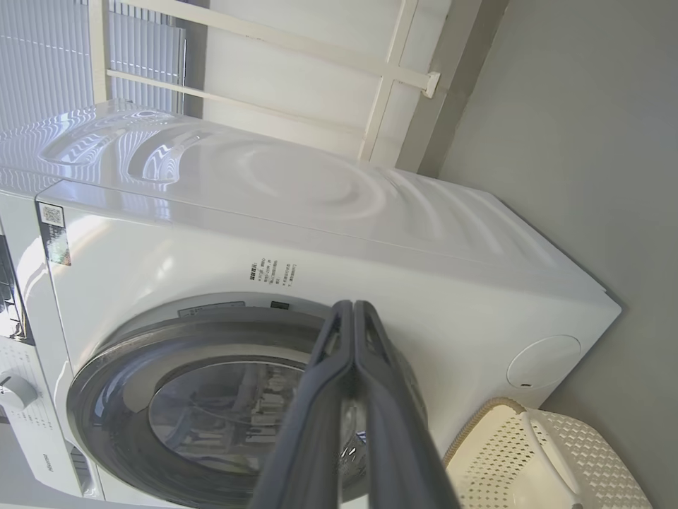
**Need depth of the spot at (623, 64) from the camera. (in cm) Tell me briefly.**
About 46.9 centimeters.

**Need depth of the spot at (472, 269) from the camera. (in cm) Tell me briefly.**
About 38.9 centimeters.

**Need depth of the spot at (385, 92) from the camera. (in cm) Tell me briefly.**
About 96.1 centimeters.

**Need depth of the spot at (40, 148) from the camera. (in cm) Tell me briefly.**
About 37.4 centimeters.

**Need depth of the spot at (668, 261) from the camera. (in cm) Tell me briefly.**
About 37.9 centimeters.

**Need depth of the spot at (1, 169) from the camera. (in cm) Tell me briefly.**
About 31.8 centimeters.

**I'd like the distance from the camera to the spot at (448, 317). (in cm) Tell me briefly.**
Around 39.3 centimeters.

**Tell me the distance between the spot at (40, 148) and the spot at (1, 169). (in cm) Tell me briefly.**
Straight line: 6.8 centimeters.

